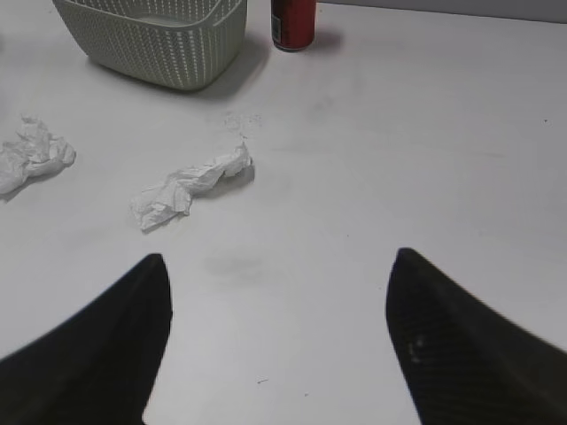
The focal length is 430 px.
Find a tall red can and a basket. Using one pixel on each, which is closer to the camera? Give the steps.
Tall red can: at (292, 15), depth ≈ 51.7 cm
Basket: at (172, 43), depth ≈ 44.1 cm
Comparison: 44.1 < 51.7
Answer: basket
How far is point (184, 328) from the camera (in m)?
0.328
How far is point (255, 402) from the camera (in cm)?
29.5
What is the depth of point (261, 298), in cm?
34.2
